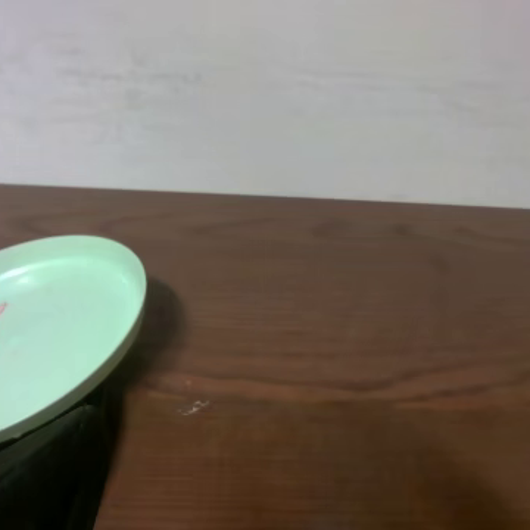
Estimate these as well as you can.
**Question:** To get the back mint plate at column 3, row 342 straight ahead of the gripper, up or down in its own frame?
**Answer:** Down.

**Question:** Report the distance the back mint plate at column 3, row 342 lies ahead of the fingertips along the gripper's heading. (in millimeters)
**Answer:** ~206 mm.

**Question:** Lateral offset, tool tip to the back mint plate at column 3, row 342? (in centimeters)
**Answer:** Left: 23.0 cm.

